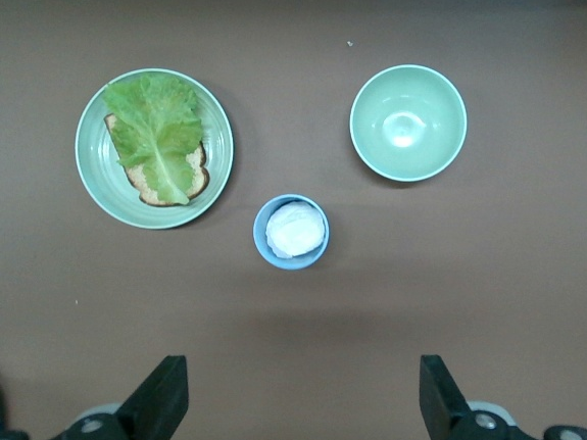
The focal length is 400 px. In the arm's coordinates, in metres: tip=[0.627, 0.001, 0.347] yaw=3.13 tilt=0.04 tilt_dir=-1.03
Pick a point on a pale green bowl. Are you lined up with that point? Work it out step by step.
Pale green bowl: at (408, 120)
Going straight down, the gripper lands at: (327, 246)
Error right in the picture: about 0.105 m
Error up in the picture: about 0.159 m
Picture right, in the arm's axes = (cos(yaw), sin(yaw)) = (cos(3.13), sin(3.13)) = (-1.000, 0.012)
Picture up, in the arm's axes = (-sin(yaw), cos(yaw)) = (-0.012, -1.000)
Move = error right * picture right + error up * picture up = 0.105 * (-1.000, 0.012) + 0.159 * (-0.012, -1.000) = (-0.107, -0.158) m
Target = tip + move = (0.627, 0.001) + (-0.107, -0.158) = (0.520, -0.157) m
Distance to move = sqrt((-0.107)^2 + (-0.158)^2) = 0.191 m
Lined up (within 0.02 m)? 0.191 >= 0.02, so no
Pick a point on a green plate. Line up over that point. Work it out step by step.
Green plate: at (221, 159)
Going straight down, the gripper lands at: (327, 246)
Error right in the picture: about -0.135 m
Error up in the picture: about 0.115 m
Picture right, in the arm's axes = (cos(yaw), sin(yaw)) = (cos(3.13), sin(3.13)) = (-1.000, 0.012)
Picture up, in the arm's axes = (-sin(yaw), cos(yaw)) = (-0.012, -1.000)
Move = error right * picture right + error up * picture up = -0.135 * (-1.000, 0.012) + 0.115 * (-0.012, -1.000) = (0.134, -0.117) m
Target = tip + move = (0.627, 0.001) + (0.134, -0.117) = (0.761, -0.116) m
Distance to move = sqrt(0.134^2 + (-0.117)^2) = 0.178 m
Lined up to begin with (within 0.02 m)? 0.178 >= 0.02, so no
